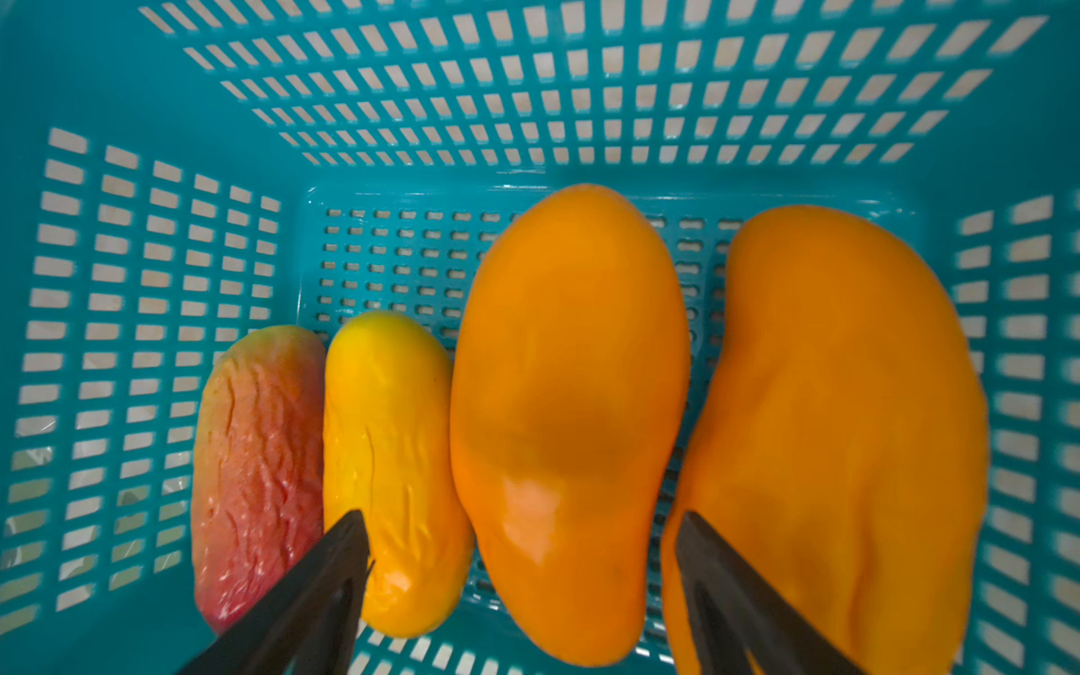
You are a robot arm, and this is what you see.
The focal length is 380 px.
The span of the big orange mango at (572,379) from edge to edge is 7.1 centimetres.
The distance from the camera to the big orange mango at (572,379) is 10.3 centimetres.
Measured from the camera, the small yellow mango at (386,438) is 12.7 centimetres away.
